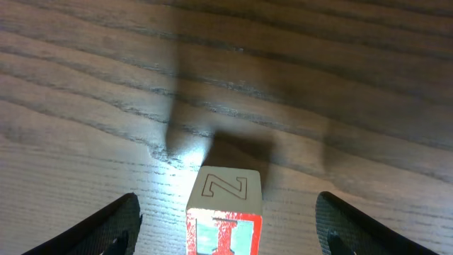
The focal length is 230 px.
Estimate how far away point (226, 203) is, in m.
0.090
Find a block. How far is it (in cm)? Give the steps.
Position in the image: (224, 210)
Opposite edges: (186, 210), (261, 210)
Span in pixels = 261 − 186 = 75 px
True span ≈ 2.9 cm
Depth = focal length × true span / span in pixels = 230 × 2.9 / 75 = 8.9 cm
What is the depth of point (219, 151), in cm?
11.2
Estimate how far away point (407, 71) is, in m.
0.090
